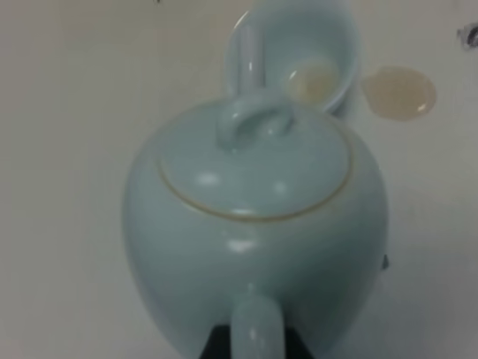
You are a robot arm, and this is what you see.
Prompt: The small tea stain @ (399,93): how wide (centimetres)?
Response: 3.0 cm.

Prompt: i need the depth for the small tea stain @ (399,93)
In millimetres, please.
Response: 235 mm.

